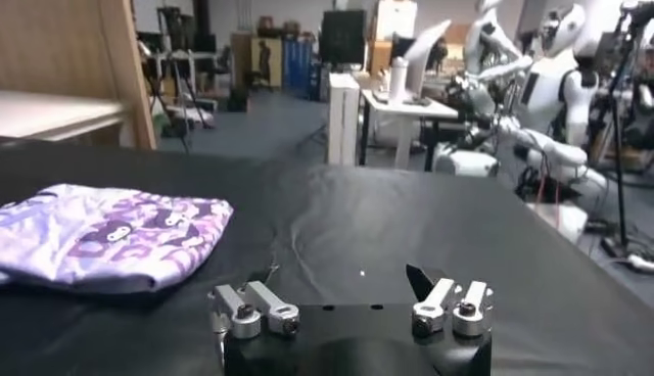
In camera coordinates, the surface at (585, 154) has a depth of 156.6 centimetres.
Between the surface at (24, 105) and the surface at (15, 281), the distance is 112.7 centimetres.
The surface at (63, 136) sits 101.4 centimetres from the camera.
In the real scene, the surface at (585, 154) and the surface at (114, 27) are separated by 210.5 centimetres, point to point.
